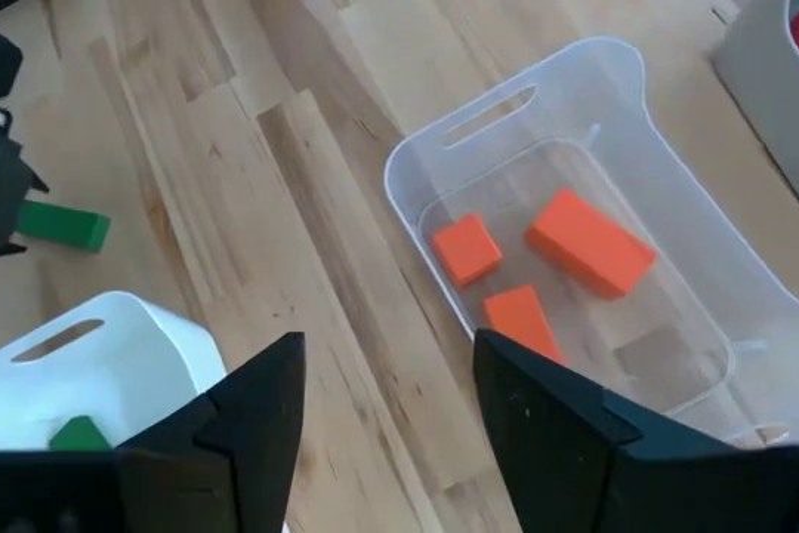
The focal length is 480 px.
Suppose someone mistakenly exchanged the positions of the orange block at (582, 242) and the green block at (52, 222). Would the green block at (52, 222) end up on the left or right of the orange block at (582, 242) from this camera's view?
Right.
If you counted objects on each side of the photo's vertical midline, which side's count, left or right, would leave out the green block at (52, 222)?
Right.
